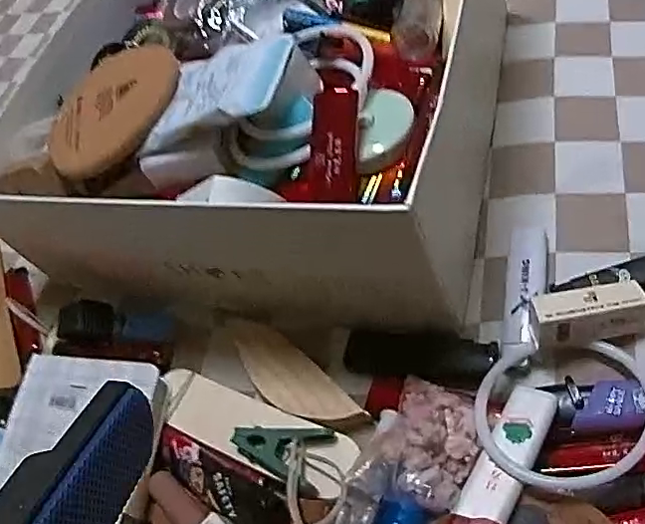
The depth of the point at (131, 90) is 0.341 meters.
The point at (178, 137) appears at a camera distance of 0.315 meters.
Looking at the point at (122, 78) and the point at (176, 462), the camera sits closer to the point at (176, 462).
